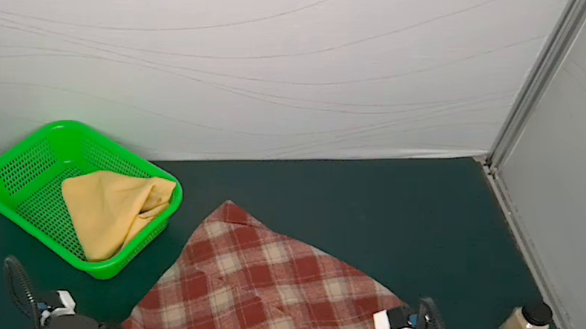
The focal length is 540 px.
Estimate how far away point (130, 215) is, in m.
1.016
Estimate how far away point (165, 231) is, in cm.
110.1
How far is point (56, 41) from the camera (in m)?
1.031
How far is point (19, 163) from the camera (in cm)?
113.9
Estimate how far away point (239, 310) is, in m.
0.979
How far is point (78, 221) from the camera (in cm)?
108.1
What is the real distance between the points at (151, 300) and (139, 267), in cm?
8.0
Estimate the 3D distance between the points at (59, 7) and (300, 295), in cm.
68.4
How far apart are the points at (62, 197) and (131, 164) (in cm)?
17.0
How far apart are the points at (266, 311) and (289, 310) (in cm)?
4.1
